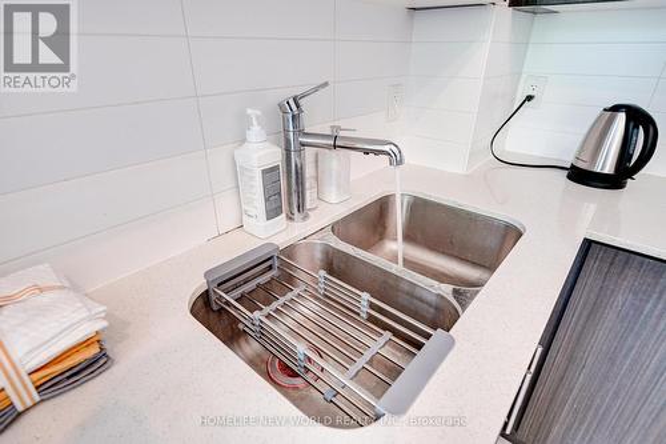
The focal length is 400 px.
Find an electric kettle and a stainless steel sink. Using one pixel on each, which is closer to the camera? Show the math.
Electric kettle: pixel (614, 148), depth ≈ 95.4 cm
Stainless steel sink: pixel (321, 312), depth ≈ 72.5 cm
Compare the depths: 72.5 < 95.4
Closer: stainless steel sink
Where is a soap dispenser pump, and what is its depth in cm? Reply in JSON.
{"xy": [260, 180], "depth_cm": 72.3}
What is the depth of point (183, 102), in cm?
66.5
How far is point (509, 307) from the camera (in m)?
0.62
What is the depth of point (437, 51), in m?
1.06
